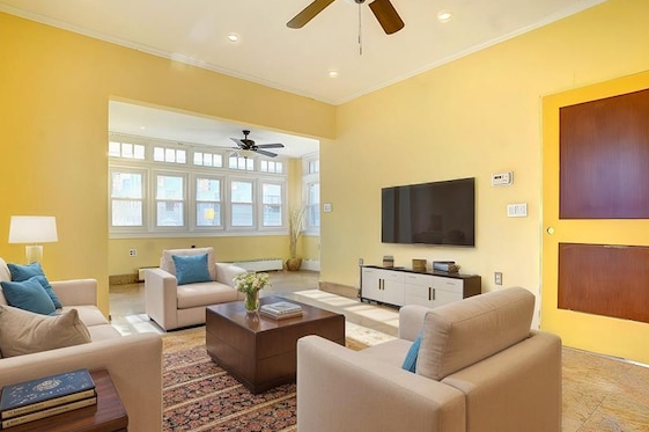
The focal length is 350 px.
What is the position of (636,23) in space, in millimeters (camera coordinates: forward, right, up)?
(3085, 2652, 1631)

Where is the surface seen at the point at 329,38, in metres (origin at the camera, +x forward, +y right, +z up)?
(3.88, 0.05, 1.94)

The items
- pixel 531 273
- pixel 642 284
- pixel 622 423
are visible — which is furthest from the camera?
pixel 531 273

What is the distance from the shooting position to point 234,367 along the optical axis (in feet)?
8.65

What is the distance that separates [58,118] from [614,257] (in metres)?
5.54

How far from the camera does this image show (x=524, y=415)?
1403 mm

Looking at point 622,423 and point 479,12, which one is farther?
point 479,12

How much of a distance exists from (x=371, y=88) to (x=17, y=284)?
4785 millimetres

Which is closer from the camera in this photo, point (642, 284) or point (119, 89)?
point (642, 284)

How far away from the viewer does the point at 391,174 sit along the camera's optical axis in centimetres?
515

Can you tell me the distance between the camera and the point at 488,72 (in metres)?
4.07

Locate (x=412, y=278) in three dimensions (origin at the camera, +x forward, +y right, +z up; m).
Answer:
(4.46, 1.11, -0.80)

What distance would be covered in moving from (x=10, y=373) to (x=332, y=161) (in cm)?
527

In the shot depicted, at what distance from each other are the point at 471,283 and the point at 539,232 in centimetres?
87

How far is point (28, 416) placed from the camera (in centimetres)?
104

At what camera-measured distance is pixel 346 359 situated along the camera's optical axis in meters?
1.41

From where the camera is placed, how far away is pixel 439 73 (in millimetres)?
4555

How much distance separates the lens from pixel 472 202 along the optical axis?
4.19m

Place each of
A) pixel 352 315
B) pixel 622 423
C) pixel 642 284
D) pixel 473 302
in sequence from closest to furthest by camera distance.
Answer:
pixel 473 302 < pixel 622 423 < pixel 642 284 < pixel 352 315

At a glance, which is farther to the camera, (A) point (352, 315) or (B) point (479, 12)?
(A) point (352, 315)

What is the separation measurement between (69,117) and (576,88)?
16.7 ft

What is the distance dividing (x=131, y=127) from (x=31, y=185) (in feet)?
10.8

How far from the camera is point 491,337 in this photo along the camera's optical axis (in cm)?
141
